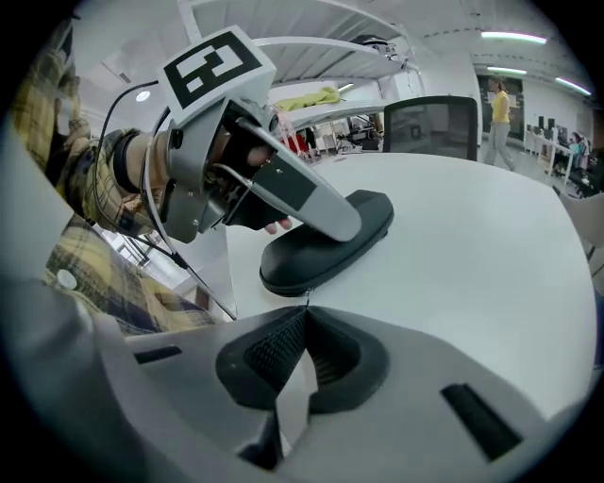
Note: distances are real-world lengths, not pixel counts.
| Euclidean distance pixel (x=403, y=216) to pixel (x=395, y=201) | 2 inches |
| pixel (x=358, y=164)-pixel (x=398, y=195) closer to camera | Pixel (x=398, y=195) |
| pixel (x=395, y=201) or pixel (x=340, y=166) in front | Pixel (x=395, y=201) |
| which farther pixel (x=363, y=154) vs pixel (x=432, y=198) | Pixel (x=363, y=154) |
